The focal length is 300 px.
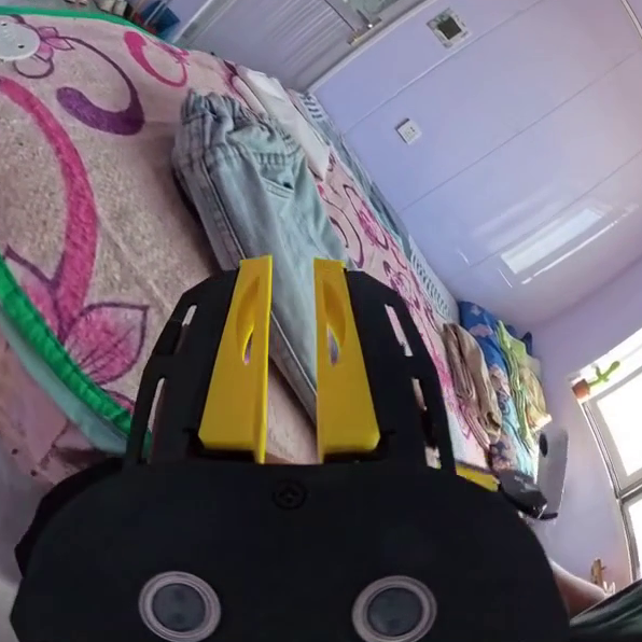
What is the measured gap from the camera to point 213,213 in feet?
0.731

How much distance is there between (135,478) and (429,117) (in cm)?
182.4

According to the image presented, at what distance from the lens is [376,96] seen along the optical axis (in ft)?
4.350

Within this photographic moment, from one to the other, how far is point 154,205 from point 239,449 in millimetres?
223

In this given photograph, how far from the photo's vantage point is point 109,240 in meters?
0.173

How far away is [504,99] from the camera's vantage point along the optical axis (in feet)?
3.921

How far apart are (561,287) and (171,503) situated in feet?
7.990

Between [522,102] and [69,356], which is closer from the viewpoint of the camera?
[69,356]

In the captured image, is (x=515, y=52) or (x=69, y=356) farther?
(x=515, y=52)

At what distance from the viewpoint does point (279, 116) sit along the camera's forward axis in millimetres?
531

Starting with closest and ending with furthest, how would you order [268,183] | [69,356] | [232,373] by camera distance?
1. [232,373]
2. [69,356]
3. [268,183]

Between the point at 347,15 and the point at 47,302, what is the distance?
6.167 ft

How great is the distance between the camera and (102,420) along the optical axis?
168 mm

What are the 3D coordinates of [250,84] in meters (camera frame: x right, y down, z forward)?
(-0.141, -0.478, 0.482)

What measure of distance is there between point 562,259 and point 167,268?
2291 millimetres

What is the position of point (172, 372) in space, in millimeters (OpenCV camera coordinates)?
(-40, 15, 77)

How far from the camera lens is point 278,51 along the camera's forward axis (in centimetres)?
123.3

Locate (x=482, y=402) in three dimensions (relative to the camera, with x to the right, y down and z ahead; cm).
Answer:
(51.7, 27.8, 90.7)

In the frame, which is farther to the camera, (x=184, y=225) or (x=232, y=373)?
(x=184, y=225)

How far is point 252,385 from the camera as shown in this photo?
78 millimetres

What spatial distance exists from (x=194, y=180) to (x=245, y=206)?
0.049 metres

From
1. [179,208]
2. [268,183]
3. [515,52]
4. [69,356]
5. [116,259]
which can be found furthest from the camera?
[515,52]

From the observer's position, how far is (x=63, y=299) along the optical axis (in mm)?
145
